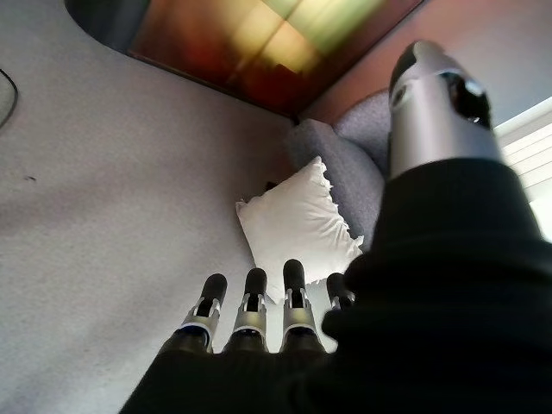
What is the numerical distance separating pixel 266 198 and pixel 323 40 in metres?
1.01

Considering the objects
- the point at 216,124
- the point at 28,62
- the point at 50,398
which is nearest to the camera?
the point at 50,398

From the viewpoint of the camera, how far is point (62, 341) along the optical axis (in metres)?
0.60

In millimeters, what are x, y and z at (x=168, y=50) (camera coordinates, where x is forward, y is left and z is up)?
(1141, 456, 690)

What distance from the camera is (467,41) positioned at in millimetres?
1358

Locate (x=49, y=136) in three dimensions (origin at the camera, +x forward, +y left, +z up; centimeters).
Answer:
(75.2, 63.6, 21.4)

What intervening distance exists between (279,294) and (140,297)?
0.49 metres

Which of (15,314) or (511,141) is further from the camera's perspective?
(511,141)

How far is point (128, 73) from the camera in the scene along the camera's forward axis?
102.8 centimetres

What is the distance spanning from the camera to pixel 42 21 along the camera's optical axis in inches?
34.16

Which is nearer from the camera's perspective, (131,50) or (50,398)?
(50,398)

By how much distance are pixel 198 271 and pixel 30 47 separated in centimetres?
86.8

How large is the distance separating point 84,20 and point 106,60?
0.15 metres

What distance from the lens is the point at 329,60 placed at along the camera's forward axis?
1607 mm

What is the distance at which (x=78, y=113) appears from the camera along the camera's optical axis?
0.83 m

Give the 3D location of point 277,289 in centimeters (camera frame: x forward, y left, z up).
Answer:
(102.1, -0.6, -29.4)

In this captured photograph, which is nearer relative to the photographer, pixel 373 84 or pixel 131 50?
pixel 131 50

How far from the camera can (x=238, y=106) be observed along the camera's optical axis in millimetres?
1467

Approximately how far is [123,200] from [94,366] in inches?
17.37

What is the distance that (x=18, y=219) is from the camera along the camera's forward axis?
0.63 metres

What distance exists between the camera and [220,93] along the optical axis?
1390 millimetres

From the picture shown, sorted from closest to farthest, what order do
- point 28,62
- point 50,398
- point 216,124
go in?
point 50,398 → point 28,62 → point 216,124

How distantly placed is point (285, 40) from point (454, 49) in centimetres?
87.9
